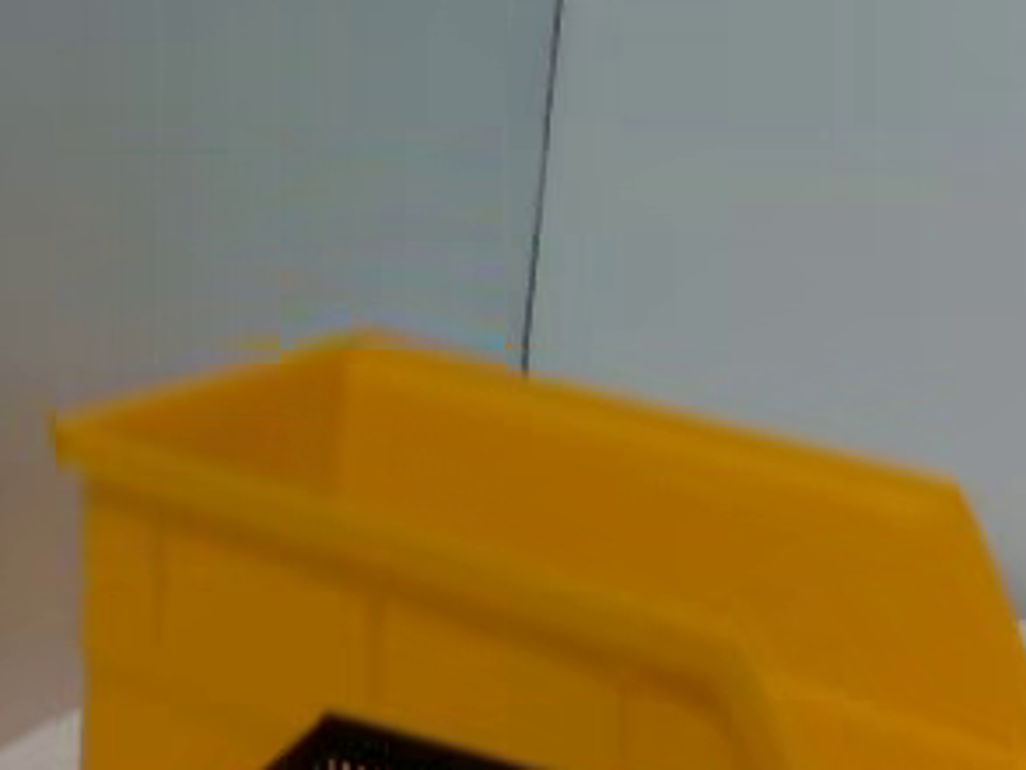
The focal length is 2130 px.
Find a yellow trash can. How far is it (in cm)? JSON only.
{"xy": [558, 614], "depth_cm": 45.7}
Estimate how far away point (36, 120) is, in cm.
59.9
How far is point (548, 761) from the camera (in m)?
0.465
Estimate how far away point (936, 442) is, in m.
0.842
